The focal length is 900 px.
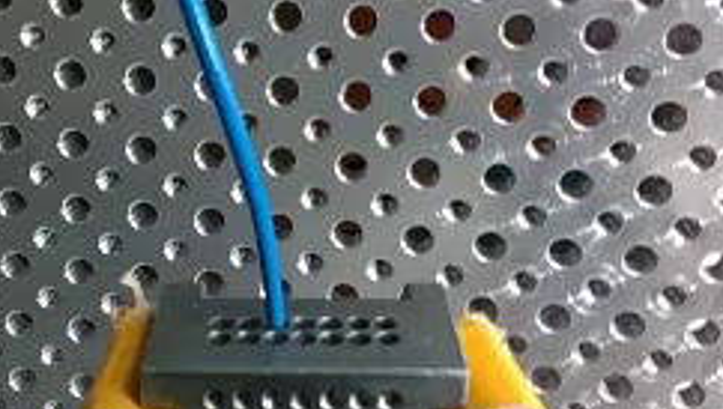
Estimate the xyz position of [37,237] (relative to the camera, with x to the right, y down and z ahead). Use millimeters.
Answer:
(-98, 10, 265)

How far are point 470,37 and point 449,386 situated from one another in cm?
14.3

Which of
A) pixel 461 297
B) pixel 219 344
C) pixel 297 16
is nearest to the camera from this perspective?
pixel 219 344

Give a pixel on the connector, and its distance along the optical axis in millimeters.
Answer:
[309, 344], 114 millimeters

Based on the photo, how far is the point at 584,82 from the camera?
239 millimetres

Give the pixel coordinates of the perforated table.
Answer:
(622, 126)

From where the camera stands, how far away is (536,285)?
0.851 ft

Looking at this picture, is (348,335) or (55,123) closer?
(348,335)

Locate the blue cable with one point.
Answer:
(234, 111)

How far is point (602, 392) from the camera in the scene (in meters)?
0.270

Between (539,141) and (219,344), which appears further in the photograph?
(539,141)

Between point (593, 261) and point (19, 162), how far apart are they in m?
0.166

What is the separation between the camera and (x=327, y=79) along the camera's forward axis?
243mm

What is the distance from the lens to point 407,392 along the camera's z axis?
111 millimetres

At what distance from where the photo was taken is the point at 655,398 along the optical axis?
0.883 ft

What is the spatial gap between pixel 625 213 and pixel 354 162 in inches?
2.95

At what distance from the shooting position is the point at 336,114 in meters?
0.246

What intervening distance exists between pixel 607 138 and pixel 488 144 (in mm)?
31

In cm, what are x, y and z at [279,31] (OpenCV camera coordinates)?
(-2.2, -4.6, 23.9)

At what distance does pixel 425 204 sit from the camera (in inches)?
9.97
